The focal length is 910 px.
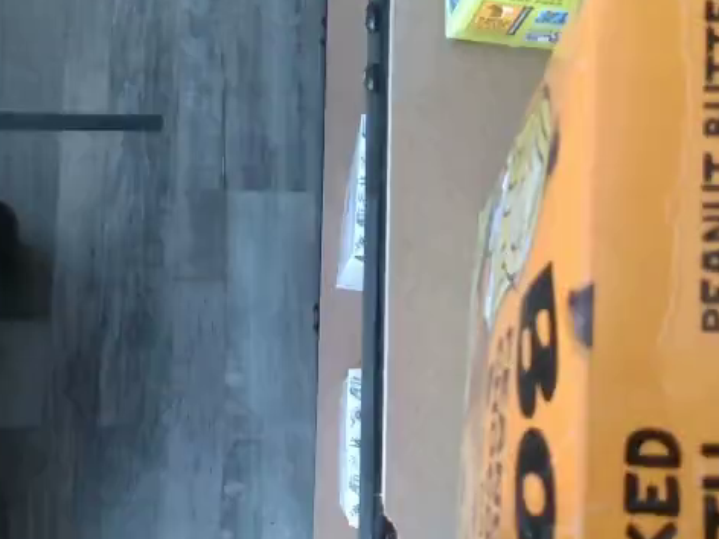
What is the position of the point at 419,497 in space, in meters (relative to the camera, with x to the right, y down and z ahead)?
(0.016, 0.062, 0.250)

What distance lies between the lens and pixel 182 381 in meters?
0.959

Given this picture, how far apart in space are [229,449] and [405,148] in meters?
0.732

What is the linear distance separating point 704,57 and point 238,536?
0.886 metres

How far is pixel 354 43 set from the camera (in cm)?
95.1

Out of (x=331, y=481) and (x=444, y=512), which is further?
(x=331, y=481)

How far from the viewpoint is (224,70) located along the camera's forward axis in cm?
102.0

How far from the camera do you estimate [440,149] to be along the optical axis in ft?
0.879

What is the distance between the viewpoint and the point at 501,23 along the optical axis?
0.259 metres

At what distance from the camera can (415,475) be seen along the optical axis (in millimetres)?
251

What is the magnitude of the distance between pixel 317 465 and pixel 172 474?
0.160 metres

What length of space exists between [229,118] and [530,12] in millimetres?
789

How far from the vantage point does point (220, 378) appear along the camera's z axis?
3.157 ft

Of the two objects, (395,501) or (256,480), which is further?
(256,480)

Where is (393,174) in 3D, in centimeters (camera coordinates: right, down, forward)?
(1.0, -2.8, 26.6)

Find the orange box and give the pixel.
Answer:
(709, 335)

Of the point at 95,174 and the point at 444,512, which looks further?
the point at 95,174

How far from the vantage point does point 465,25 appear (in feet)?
0.857
